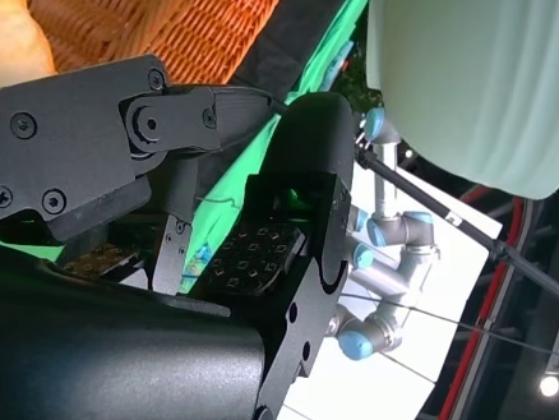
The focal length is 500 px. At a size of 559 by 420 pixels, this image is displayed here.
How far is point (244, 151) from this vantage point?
93.8 centimetres

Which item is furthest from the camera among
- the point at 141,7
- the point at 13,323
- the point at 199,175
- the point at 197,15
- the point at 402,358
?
the point at 402,358

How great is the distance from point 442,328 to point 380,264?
0.445 metres

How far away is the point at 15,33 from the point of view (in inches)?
5.29

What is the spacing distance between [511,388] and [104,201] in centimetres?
402.8

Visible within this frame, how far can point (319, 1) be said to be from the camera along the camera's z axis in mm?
1026

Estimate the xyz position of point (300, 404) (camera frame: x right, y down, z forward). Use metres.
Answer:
(0.083, 0.774, 1.968)

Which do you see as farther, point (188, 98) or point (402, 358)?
point (402, 358)

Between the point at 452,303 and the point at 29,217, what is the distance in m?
2.005

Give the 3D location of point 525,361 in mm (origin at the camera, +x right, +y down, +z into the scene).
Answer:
(1740, 1078, 3499)

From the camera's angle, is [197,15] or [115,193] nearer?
[115,193]

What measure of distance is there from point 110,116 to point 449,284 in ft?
6.489

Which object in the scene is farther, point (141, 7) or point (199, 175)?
point (199, 175)

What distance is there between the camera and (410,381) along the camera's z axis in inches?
78.53

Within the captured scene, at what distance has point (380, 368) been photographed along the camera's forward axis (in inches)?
78.57

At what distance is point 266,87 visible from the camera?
96.5 centimetres

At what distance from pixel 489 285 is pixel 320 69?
11.518ft

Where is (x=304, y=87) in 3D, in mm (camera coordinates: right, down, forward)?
(54, -267, 1083)

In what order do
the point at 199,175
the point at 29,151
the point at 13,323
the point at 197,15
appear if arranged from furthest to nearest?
the point at 199,175 > the point at 197,15 > the point at 29,151 > the point at 13,323

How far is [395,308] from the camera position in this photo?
1788mm

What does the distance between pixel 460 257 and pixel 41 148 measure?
6.598ft

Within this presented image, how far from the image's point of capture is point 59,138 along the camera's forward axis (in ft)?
0.277

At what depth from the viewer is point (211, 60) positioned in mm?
420
